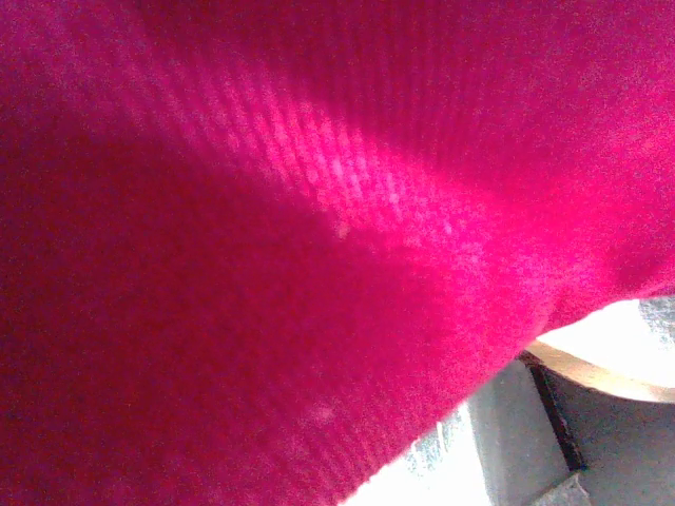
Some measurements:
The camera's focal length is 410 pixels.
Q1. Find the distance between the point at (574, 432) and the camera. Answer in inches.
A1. It's about 2.7 inches away.

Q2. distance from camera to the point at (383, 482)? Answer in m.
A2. About 0.306 meters from the camera.

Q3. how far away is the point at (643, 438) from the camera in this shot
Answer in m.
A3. Roughly 0.054 meters.

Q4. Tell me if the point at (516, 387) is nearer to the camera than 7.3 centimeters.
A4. no

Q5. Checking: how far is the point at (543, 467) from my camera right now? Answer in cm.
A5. Estimated at 8.1 centimeters.

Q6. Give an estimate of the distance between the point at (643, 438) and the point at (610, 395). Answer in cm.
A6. It's about 1.3 centimeters.

